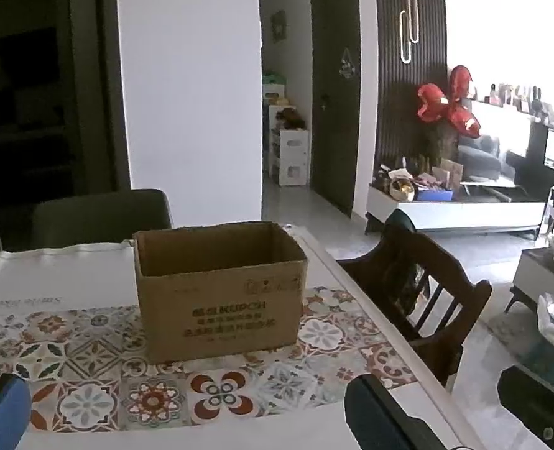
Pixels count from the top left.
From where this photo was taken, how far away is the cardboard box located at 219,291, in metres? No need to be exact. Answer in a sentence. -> From the viewpoint of this photo, the cardboard box located at 219,291 is 0.5 metres away.
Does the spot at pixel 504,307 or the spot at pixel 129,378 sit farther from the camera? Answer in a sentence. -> Of the two, the spot at pixel 504,307 and the spot at pixel 129,378, the farther is the spot at pixel 504,307.
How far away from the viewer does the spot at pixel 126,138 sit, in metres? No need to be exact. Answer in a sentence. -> The spot at pixel 126,138 appears at a camera distance of 1.5 metres.
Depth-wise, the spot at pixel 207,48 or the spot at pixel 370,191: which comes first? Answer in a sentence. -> In the depth comparison of the spot at pixel 207,48 and the spot at pixel 370,191, the closer one is the spot at pixel 207,48.
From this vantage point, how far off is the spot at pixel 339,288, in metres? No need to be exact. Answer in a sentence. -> In camera coordinates, the spot at pixel 339,288 has a depth of 0.7 metres.
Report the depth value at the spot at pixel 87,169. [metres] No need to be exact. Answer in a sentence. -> From the lens, the spot at pixel 87,169 is about 1.6 metres away.
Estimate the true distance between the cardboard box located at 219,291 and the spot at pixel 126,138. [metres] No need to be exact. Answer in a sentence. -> Taking depth into account, the cardboard box located at 219,291 and the spot at pixel 126,138 are 1.2 metres apart.
